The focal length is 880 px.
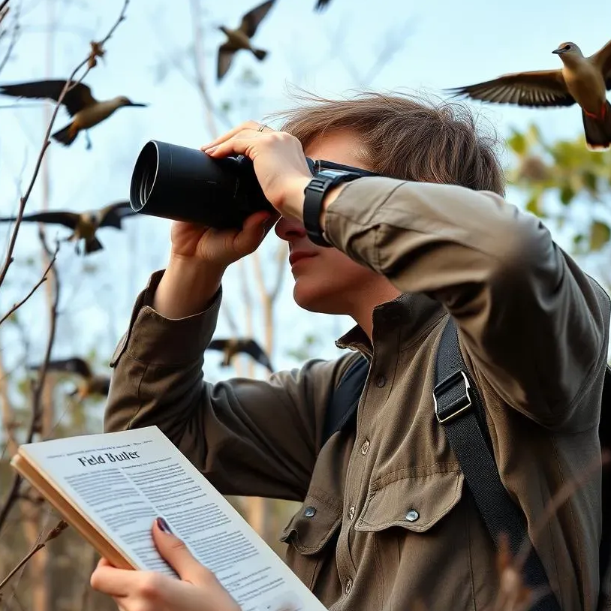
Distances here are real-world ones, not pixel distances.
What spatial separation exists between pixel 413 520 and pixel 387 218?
0.48m

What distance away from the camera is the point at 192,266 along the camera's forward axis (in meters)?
1.88

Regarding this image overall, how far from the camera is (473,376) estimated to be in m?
1.39

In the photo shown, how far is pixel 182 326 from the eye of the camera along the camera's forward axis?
74.7 inches

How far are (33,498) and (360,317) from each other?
1.13 m

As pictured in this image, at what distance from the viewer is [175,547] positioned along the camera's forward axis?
1.19 metres

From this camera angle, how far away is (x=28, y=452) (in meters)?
1.14

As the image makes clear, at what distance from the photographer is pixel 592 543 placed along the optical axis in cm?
133

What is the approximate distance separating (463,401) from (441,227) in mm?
315

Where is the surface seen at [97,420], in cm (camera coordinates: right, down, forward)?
(-235, 130, 1013)

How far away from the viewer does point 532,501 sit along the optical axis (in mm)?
1291

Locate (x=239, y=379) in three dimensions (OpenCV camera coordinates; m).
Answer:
(-0.16, 0.18, 2.18)

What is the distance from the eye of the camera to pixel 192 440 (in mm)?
2013

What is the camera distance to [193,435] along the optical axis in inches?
79.5

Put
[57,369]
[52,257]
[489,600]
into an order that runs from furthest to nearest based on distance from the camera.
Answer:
[57,369] > [52,257] > [489,600]

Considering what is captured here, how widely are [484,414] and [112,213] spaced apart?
1.39 m

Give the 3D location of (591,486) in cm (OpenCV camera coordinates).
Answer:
(44, 28, 135)

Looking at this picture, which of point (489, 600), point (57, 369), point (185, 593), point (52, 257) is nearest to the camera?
point (185, 593)

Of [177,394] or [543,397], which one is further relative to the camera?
[177,394]

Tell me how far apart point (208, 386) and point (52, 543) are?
5817 mm

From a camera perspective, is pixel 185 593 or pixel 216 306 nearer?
pixel 185 593

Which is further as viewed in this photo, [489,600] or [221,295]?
[221,295]

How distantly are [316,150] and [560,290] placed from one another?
875mm
